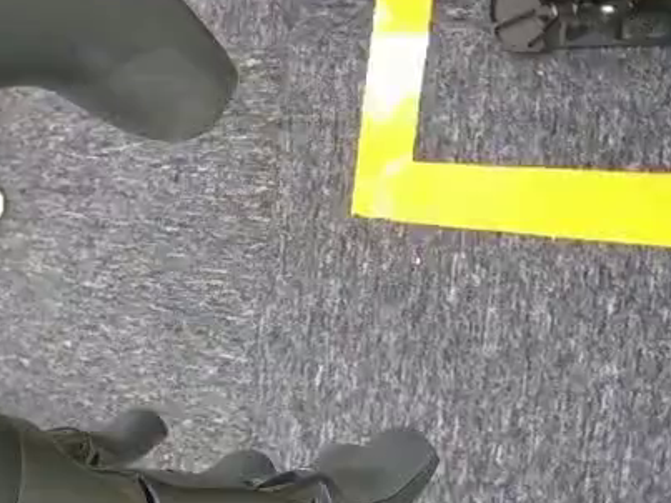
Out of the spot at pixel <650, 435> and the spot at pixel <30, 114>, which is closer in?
The spot at pixel <650, 435>.
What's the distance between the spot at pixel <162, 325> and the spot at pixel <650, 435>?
50.3 centimeters.
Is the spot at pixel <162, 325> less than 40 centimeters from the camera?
Nope.
